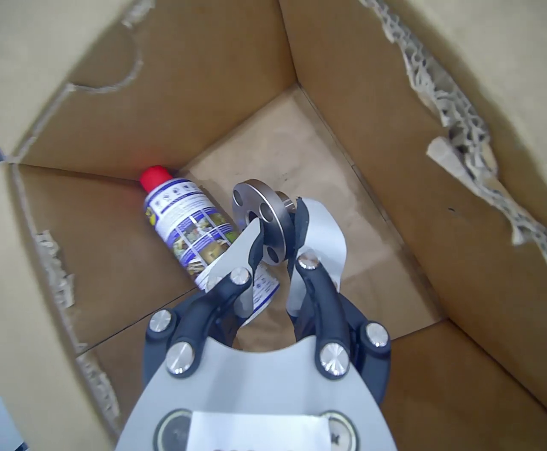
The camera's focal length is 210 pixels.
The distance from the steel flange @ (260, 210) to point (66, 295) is 141 mm.
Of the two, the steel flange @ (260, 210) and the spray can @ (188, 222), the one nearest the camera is the steel flange.
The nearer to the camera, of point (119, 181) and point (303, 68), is point (303, 68).
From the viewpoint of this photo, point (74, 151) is 157 mm away.
